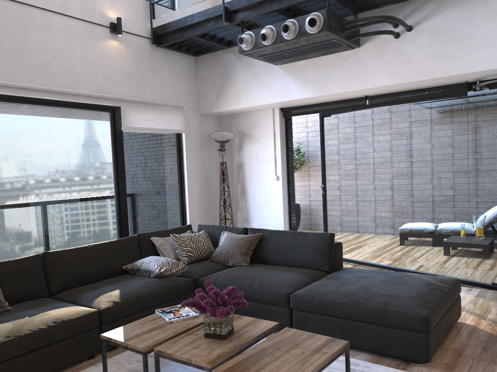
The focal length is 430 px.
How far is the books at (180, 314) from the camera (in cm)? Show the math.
Endpoints: (155, 310), (199, 314)
Physical span ≈ 29.7 cm
Span in the image = sqrt((199 - 155)^2 + (314 - 310)^2) = 44 px
Depth = focal length * physical span / span in the image = 430 * 29.7 / 44 = 290.2 cm
